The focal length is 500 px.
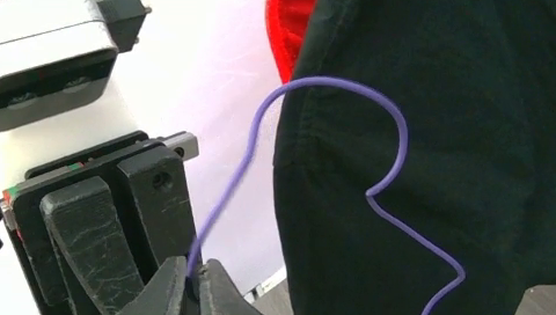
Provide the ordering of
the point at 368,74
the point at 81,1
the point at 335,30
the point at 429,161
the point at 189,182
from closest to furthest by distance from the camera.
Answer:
the point at 81,1, the point at 335,30, the point at 368,74, the point at 429,161, the point at 189,182

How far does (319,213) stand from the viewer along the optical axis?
333mm

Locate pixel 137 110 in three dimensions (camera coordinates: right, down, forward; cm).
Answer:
(-19.1, -6.4, 66.8)

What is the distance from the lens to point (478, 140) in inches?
15.18

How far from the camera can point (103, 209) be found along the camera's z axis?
163 millimetres

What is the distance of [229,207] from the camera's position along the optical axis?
757 mm

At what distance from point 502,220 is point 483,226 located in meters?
0.02

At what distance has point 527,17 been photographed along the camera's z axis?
438mm

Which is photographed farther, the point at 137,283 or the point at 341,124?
the point at 341,124

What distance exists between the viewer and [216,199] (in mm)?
744

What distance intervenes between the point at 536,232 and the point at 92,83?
34.2 cm

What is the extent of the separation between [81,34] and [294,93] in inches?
7.04

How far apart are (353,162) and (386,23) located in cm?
9.0

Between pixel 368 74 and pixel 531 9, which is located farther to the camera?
pixel 531 9

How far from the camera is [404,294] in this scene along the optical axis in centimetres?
36.7

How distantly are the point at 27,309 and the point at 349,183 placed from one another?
0.61m

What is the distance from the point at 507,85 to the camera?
0.40m

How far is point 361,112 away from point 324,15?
6.4 cm

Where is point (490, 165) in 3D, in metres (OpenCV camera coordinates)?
(0.151, 0.007, 0.389)

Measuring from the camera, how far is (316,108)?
12.44 inches

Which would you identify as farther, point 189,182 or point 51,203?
point 189,182

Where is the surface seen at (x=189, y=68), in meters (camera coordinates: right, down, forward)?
(-0.120, -0.117, 0.671)

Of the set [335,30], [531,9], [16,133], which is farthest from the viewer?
[531,9]
